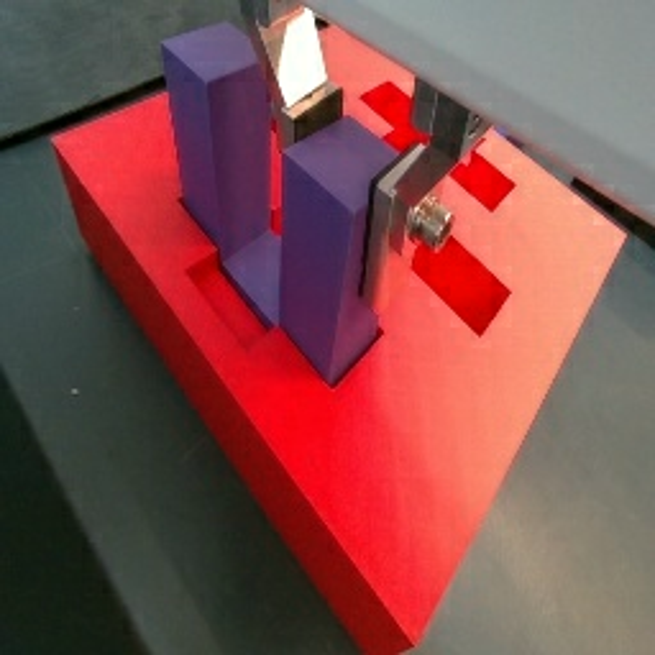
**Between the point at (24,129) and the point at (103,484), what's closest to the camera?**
The point at (103,484).

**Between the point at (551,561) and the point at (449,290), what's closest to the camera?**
The point at (551,561).

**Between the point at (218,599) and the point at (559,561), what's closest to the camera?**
The point at (218,599).

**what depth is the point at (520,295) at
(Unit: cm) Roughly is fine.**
20cm.

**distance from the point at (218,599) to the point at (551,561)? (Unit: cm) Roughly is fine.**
16cm.

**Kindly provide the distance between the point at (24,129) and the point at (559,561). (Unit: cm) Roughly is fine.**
37cm.

